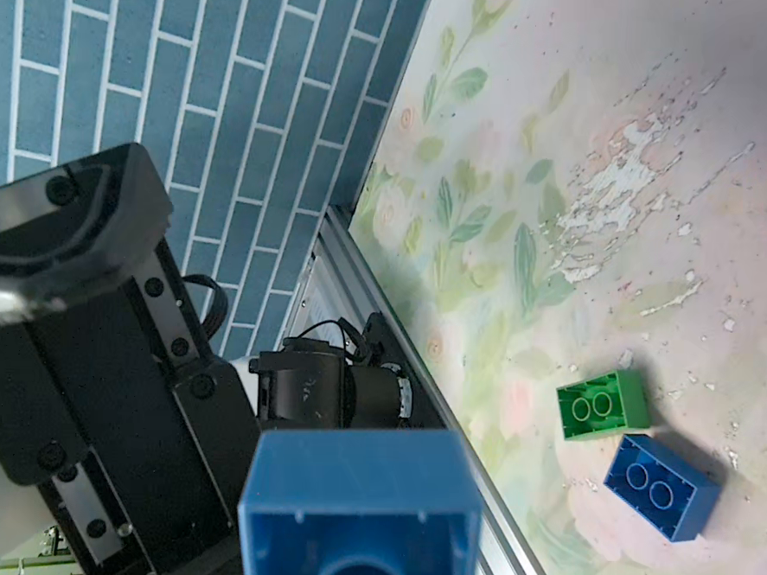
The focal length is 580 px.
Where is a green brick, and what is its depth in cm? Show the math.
Pixel: (600, 408)
Opposite edges: (560, 413), (645, 397)
Apparent size = √((645 - 560)² + (413 - 397)²) = 86 px
True size ≈ 5.1 cm
Depth = focal length × true size / apparent size = 580 × 5.1 / 86 = 34.4 cm
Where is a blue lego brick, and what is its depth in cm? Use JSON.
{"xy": [358, 505], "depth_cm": 7.4}
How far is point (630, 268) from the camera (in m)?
0.364
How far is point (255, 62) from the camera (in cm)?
63.8
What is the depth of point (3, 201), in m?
0.117
